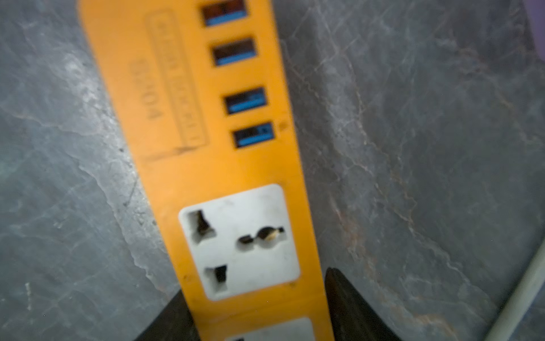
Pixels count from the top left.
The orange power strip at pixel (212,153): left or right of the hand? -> left
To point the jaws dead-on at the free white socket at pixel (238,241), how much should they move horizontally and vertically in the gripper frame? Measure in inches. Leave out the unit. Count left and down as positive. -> (0.3, -1.5)
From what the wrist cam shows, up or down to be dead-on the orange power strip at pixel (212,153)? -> up
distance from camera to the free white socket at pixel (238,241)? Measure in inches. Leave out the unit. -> 2.5
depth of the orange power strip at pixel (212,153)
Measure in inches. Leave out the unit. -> 2.2
